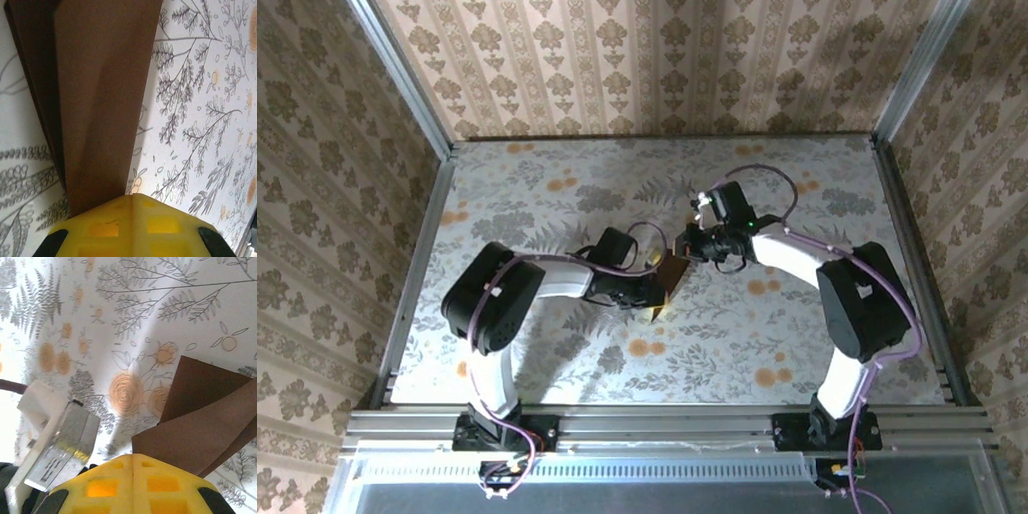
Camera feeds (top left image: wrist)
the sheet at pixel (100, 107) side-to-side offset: Left 0.012 m.
